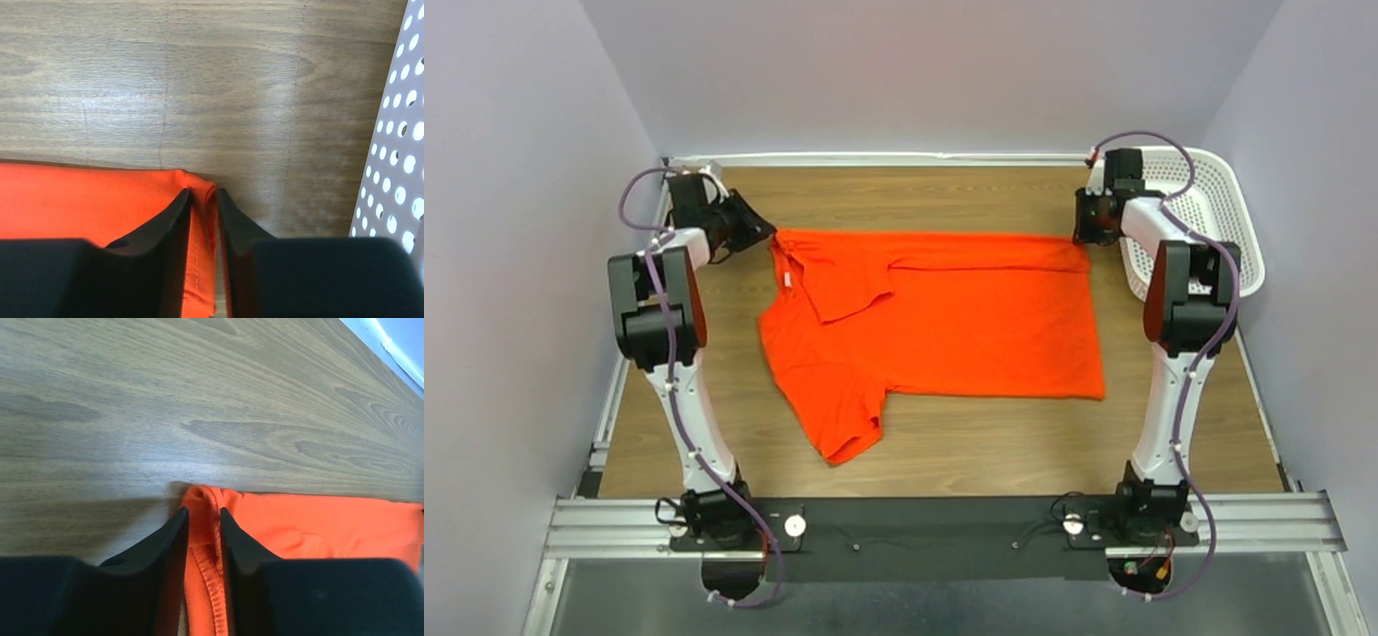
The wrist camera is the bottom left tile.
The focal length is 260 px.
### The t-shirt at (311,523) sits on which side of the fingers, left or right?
Confirmed: right.

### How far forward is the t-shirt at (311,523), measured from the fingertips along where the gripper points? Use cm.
Close to 4.9 cm.

